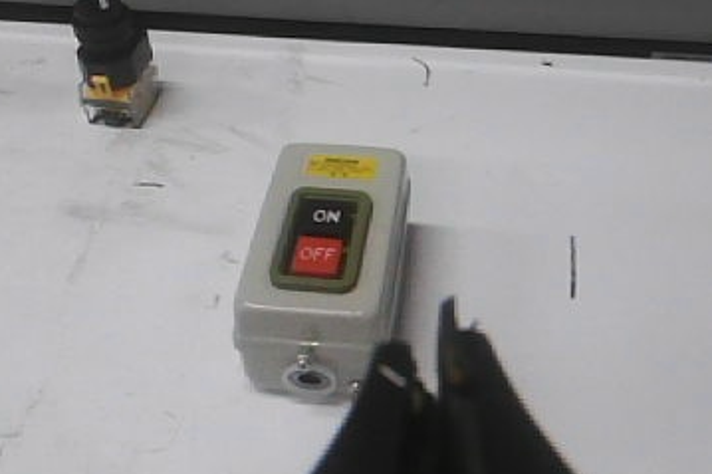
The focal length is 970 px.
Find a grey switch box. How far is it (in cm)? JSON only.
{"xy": [324, 290], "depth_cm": 35.9}
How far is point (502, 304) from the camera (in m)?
0.42
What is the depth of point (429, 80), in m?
0.55
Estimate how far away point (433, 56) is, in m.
0.56
